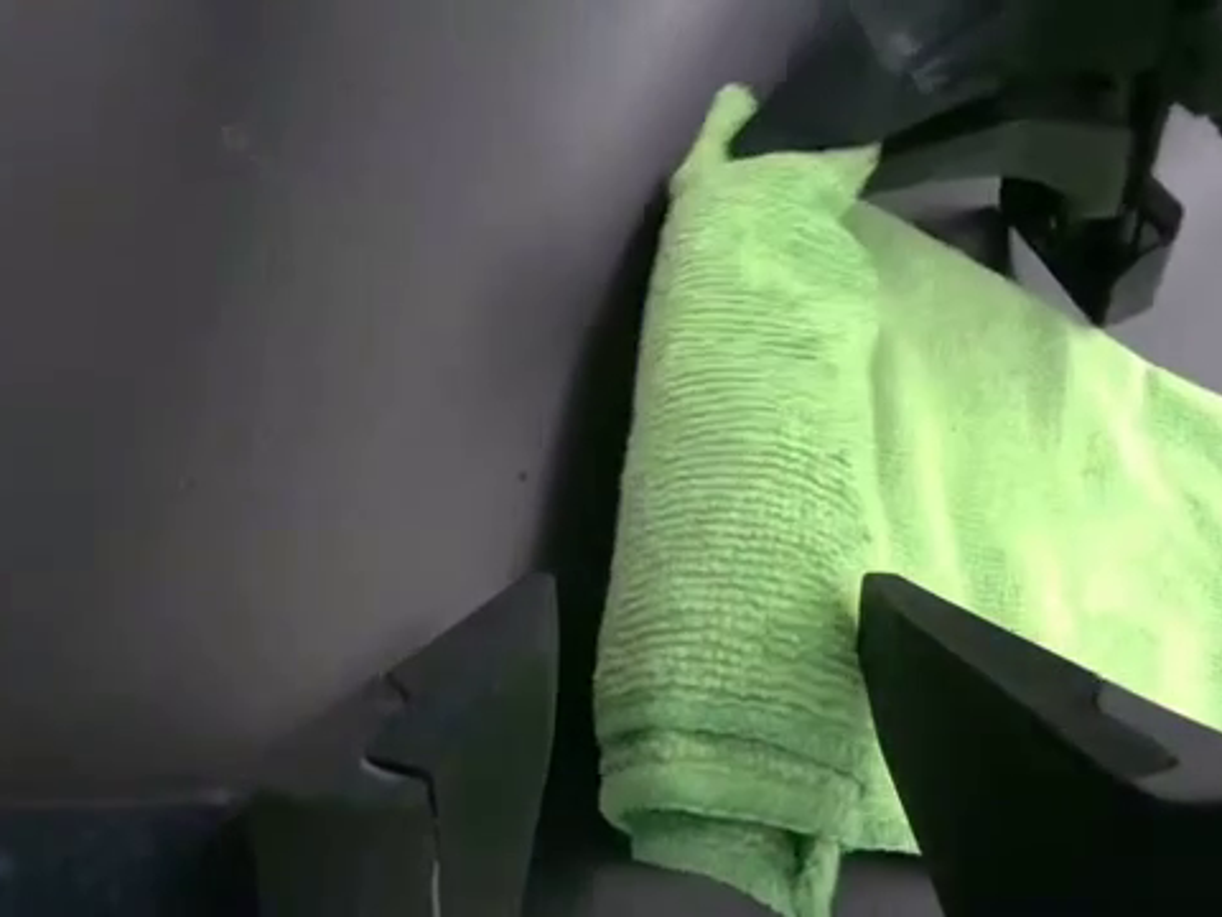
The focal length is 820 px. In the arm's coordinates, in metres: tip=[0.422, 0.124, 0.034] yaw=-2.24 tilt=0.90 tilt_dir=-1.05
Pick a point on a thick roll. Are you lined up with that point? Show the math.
Thick roll: at (729, 510)
Spot straight below the gripper: (681, 613)
Gap right in the picture ~ 0.007 m
Gap up in the picture ~ 0.016 m
Picture right, in the arm's axes = (cos(yaw), sin(yaw)) = (cos(-2.24), sin(-2.24)) = (-0.620, -0.784)
Picture up, in the arm's axes = (-sin(yaw), cos(yaw)) = (0.784, -0.620)
Move = gap right * picture right + gap up * picture up = 0.007 * (-0.620, -0.784) + 0.016 * (0.784, -0.620) = (0.008, -0.015) m
Target = tip + move = (0.422, 0.124) + (0.008, -0.015) = (0.430, 0.109) m
Length of the move = sqrt(0.008**2 + (-0.015)**2) = 0.017 m
Lined up (within 0.02 m)? 0.017 < 0.02, so yes
